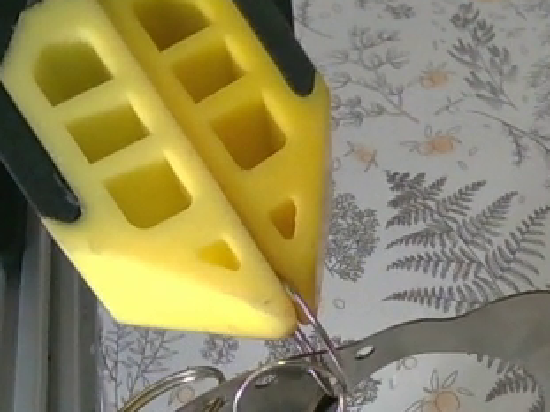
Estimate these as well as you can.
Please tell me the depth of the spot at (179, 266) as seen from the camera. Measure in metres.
0.107
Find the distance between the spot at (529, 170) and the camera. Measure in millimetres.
361
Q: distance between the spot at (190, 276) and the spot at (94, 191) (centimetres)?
1.9
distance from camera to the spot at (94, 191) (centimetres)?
10.9
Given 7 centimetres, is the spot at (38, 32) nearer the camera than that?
No.
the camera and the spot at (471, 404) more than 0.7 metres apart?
No.
